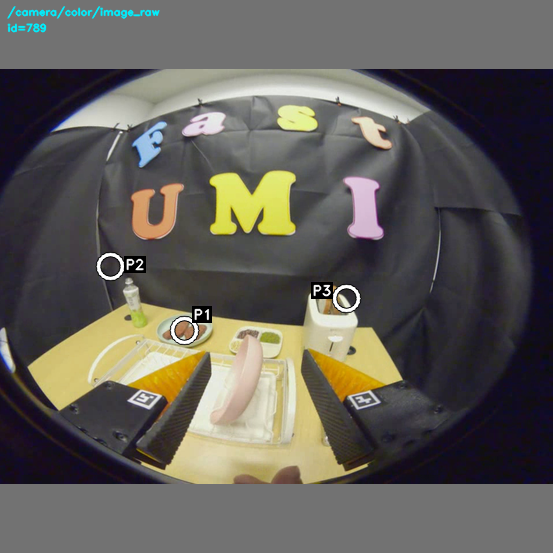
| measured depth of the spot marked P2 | 73.1 centimetres. |
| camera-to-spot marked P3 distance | 78.3 centimetres. |
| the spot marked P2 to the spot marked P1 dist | 69.3 centimetres. |
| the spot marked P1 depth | 57.1 centimetres. |
